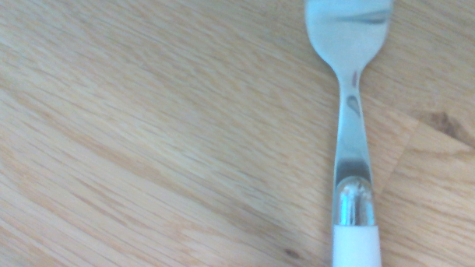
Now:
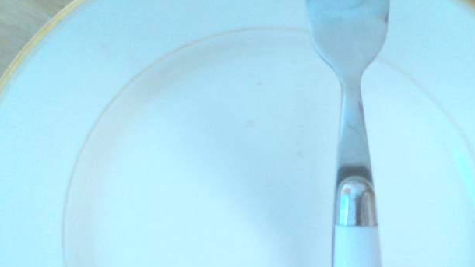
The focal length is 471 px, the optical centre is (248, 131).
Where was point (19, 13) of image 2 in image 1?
out of view
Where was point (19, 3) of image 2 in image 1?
out of view
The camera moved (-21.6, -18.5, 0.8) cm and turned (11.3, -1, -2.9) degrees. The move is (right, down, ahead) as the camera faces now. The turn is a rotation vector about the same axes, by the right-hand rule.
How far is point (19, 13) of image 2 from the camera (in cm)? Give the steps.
In image 1: out of view, so can't triangulate
Depth by eye: about 24.1 cm
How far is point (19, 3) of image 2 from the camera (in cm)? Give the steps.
In image 1: out of view, so can't triangulate
Depth by eye: about 24.2 cm
